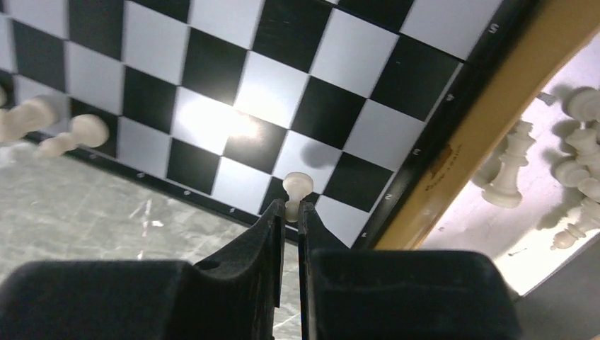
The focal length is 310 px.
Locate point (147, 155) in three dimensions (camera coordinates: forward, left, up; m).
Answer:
(0.189, 0.098, 0.008)

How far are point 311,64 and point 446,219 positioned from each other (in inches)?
5.14

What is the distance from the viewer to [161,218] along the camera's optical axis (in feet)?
0.77

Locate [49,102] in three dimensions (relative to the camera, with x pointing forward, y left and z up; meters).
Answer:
(0.180, 0.152, 0.039)

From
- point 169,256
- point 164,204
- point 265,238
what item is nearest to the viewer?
point 265,238

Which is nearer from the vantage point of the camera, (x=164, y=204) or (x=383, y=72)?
(x=383, y=72)

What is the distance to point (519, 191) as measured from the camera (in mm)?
182

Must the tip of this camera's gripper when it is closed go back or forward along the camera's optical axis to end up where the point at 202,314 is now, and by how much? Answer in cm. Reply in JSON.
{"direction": "back", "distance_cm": 10.2}

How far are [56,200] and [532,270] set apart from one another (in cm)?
35.8

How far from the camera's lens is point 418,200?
169 mm

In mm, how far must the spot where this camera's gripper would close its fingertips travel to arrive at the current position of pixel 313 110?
51

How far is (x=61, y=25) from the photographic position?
0.517 ft

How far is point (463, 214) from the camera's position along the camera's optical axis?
19.4 cm

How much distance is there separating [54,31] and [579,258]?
33.3 centimetres

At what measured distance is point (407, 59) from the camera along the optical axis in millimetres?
143

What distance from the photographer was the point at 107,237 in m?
0.26

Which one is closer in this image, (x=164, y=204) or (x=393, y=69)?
(x=393, y=69)

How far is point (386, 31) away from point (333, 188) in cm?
8.8

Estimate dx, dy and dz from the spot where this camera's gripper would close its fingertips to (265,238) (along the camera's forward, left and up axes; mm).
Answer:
(-50, 7, -4)

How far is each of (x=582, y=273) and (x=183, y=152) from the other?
25.5 centimetres

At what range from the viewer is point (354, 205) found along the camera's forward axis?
0.19 m

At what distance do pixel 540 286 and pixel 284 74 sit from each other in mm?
220

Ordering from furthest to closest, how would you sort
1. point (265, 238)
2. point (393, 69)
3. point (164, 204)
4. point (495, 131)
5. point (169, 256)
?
point (169, 256), point (164, 204), point (393, 69), point (495, 131), point (265, 238)

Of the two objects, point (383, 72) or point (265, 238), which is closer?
point (265, 238)

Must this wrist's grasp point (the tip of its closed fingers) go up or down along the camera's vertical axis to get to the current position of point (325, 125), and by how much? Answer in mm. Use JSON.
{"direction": "up", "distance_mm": 41}

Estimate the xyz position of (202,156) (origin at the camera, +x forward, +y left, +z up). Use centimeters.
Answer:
(18.4, 6.2, 0.7)

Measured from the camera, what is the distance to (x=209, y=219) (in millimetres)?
229
